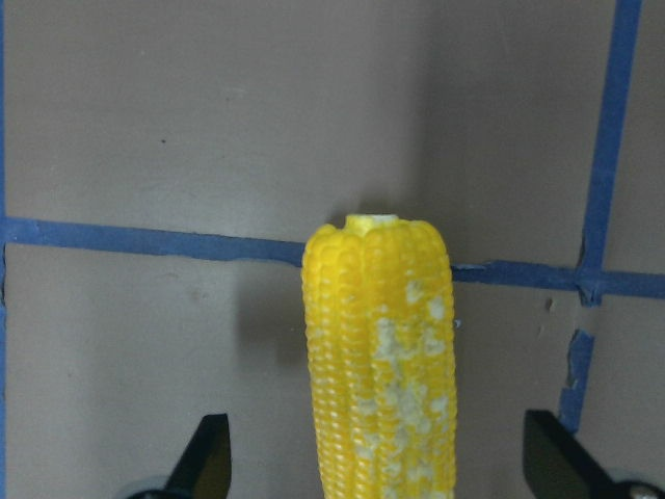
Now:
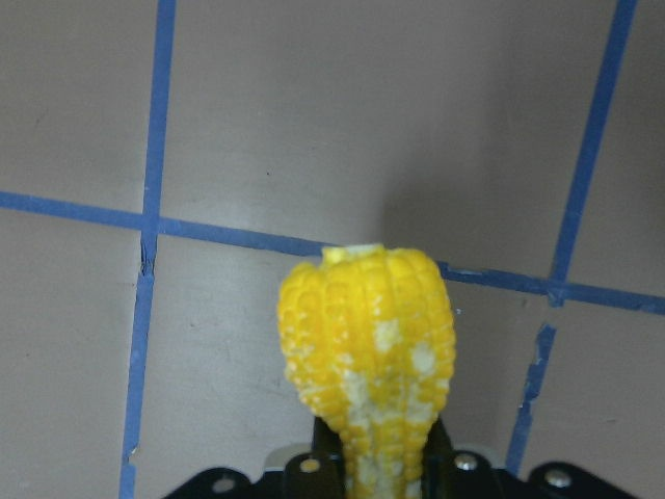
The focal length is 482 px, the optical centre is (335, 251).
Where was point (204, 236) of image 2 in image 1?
[75, 242]
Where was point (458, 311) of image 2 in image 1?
[458, 321]
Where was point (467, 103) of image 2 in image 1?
[447, 19]
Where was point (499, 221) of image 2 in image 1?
[505, 190]
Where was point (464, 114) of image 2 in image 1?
[445, 36]
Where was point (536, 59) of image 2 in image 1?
out of view
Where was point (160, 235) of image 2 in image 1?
[10, 245]
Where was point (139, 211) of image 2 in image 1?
out of view
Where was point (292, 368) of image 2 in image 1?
moved
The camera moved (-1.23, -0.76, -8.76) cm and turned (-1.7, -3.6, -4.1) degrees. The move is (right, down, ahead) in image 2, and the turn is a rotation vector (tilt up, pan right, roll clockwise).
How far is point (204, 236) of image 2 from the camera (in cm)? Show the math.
In image 1: (75, 242)
Lens distortion: small
With the camera's turn undone = (75, 242) rotated by (1.7, 3.6, 4.1) degrees = (114, 211)
Shift in x = 114 - 204 = -90 px
Pixels from centre = 114 - 335 = -221 px
Depth = (focal length · move right - pixels from centre · move ahead) / shift = (482 · (-1.23) - (-221) · (-8.76)) / (-90) = (-592.86 - 1935.96) / (-90) = -2528.82 / (-90) = 28.1 cm
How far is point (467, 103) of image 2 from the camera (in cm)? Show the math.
In image 1: (447, 19)
Lens distortion: small
With the camera's turn undone = (447, 19) rotated by (1.7, 3.6, 4.1) degrees = (499, 7)
Shift in y = 7 - 103 = -96 px
Pixels from centre = 7 - 251 = -244 px
Depth = (focal length · move down - pixels from centre · move ahead) / shift = (482 · (-0.76) - (-244) · (-8.76)) / (-96) = (-366.32 - 2137.44) / (-96) = -2503.76 / (-96) = 26.1 cm
